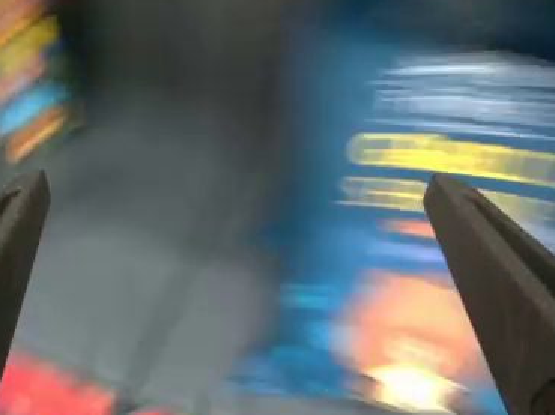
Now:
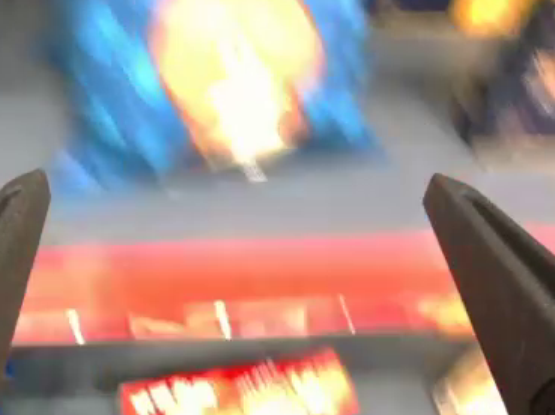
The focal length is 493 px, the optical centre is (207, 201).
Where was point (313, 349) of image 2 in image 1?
out of view
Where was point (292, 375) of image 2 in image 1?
out of view
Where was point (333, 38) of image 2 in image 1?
hidden
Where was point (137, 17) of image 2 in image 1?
[348, 302]
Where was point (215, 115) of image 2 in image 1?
[388, 382]
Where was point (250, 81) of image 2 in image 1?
[424, 366]
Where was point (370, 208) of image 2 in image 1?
out of view
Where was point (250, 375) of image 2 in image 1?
out of view
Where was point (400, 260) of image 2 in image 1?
out of view
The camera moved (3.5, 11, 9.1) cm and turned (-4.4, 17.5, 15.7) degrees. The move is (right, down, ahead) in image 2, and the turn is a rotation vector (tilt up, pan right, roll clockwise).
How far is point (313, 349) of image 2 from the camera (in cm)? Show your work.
In image 1: out of view, so can't triangulate
Depth by eye ≈ 63.5 cm
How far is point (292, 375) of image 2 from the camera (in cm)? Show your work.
In image 1: out of view, so can't triangulate
Depth by eye ≈ 54.1 cm
